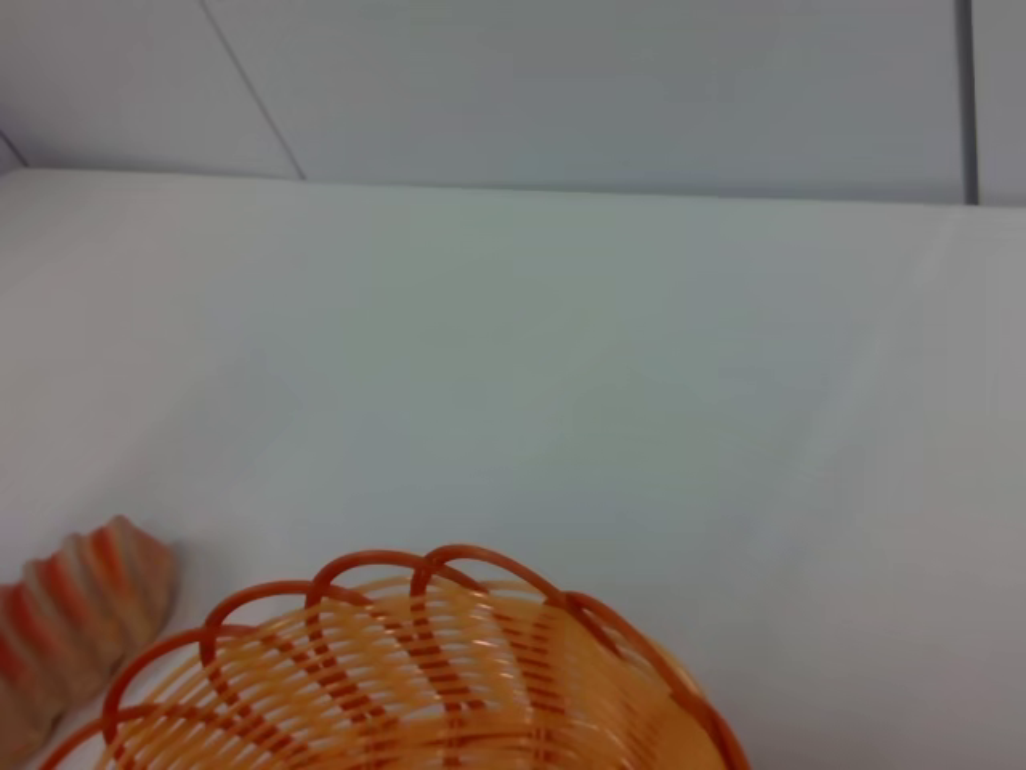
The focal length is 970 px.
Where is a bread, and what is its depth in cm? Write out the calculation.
Location: (74, 620)
Edge pixels: (16, 583), (108, 684)
Span in the image = √((108 - 16)² + (684 - 583)²) = 137 px
Actual span ≈ 5.4 cm
Distance from the camera = focal length · actual span / span in the image = 970 · 5.4 / 137 = 38.2 cm
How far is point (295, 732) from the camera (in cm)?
28.5
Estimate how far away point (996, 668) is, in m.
0.273
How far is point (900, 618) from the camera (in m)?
0.293
